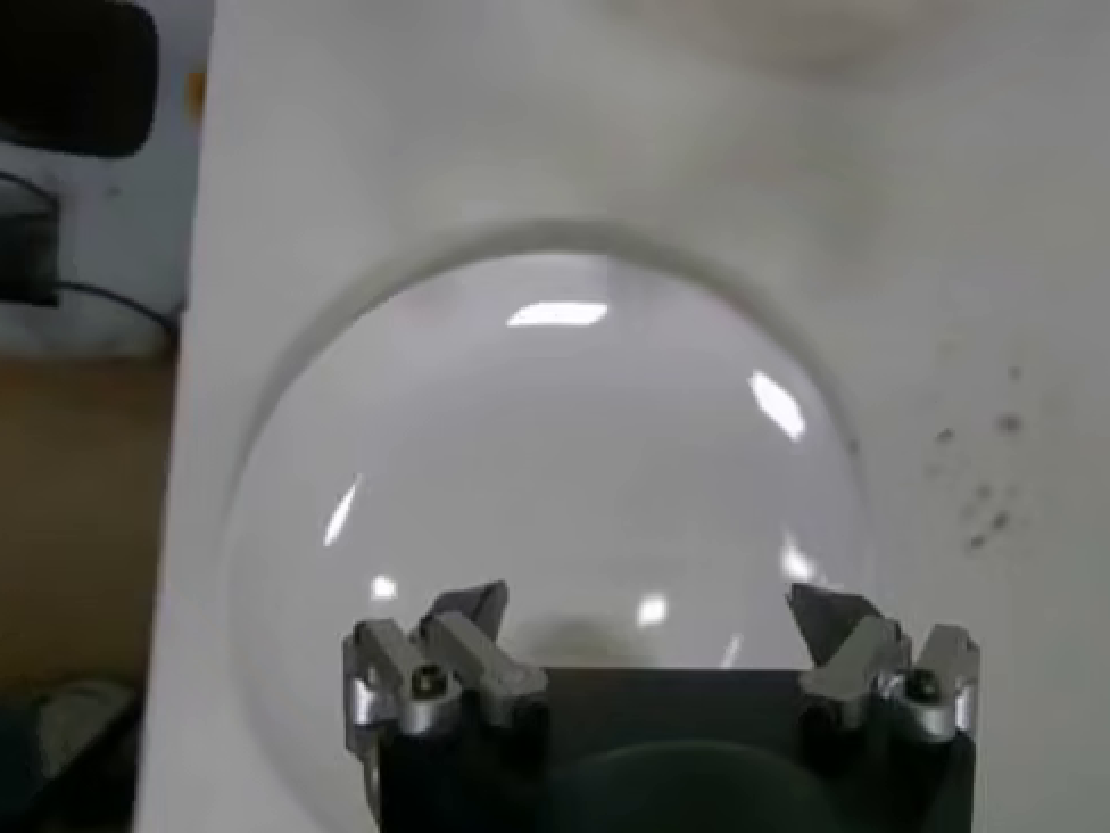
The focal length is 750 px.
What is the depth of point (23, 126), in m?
0.75
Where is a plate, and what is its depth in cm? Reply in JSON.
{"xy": [565, 458], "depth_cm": 38.5}
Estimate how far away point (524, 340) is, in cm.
37.2
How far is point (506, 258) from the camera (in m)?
0.36
